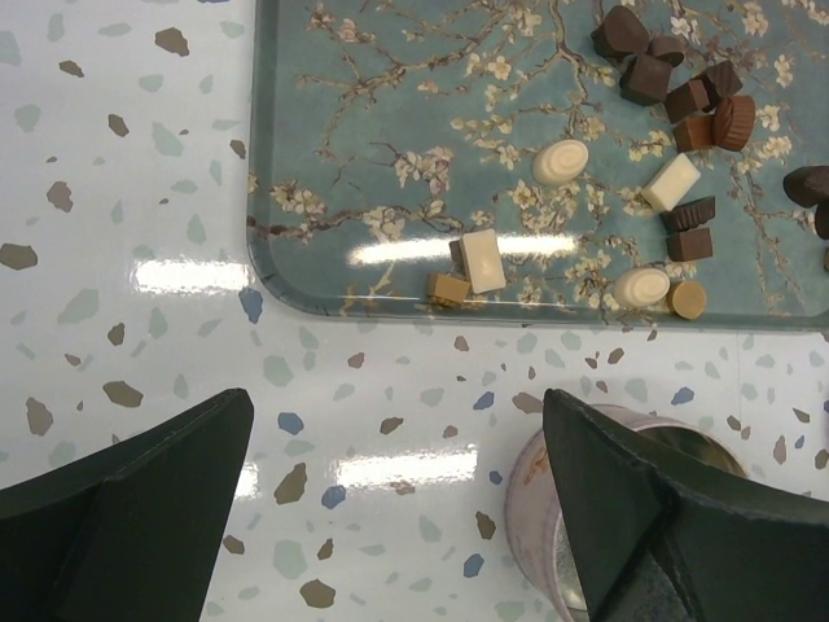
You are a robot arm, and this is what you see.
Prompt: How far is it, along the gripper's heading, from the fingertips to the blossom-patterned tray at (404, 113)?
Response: 8.7 inches along the approach axis.

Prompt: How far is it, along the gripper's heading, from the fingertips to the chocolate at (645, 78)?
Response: 10.0 inches along the approach axis.

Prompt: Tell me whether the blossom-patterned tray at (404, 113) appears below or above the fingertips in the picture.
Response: The blossom-patterned tray at (404, 113) appears above the fingertips in the picture.

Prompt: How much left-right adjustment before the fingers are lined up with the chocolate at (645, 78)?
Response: 6.2 inches right.

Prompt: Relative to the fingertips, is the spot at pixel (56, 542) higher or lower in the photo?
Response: The spot at pixel (56, 542) is lower in the photo.

